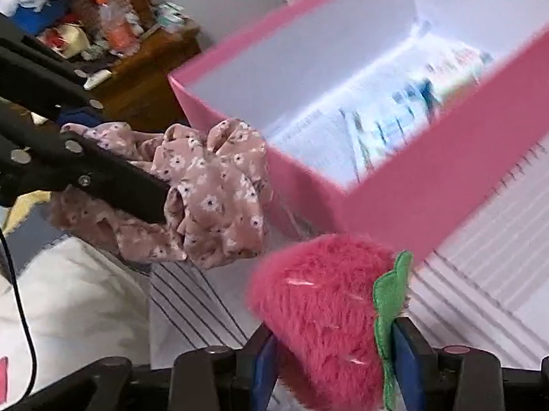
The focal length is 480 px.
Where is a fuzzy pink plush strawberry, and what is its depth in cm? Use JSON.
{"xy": [322, 318], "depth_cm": 13.1}
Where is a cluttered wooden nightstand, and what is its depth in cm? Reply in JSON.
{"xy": [108, 49], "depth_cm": 104.6}
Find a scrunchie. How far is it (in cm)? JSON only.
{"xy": [207, 191], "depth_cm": 17.5}
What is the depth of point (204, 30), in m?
1.462
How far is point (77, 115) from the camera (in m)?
0.185
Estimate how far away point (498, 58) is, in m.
0.436
